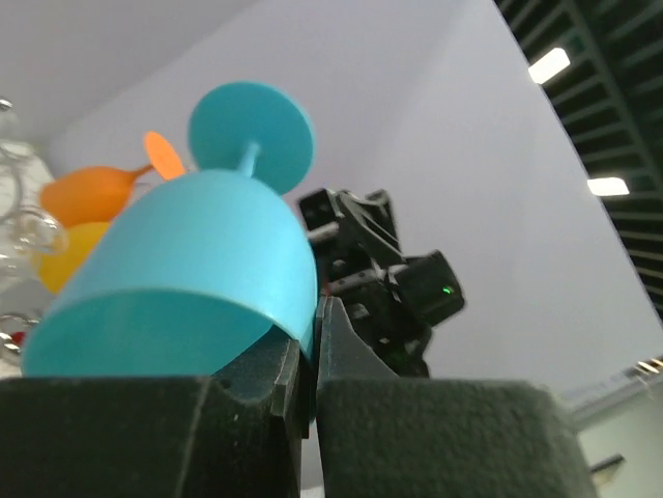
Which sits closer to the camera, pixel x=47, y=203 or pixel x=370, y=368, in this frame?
pixel x=370, y=368
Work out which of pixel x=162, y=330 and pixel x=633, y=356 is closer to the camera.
pixel x=162, y=330
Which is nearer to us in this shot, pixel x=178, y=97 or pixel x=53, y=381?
pixel x=53, y=381
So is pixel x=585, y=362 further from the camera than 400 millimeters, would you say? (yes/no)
yes
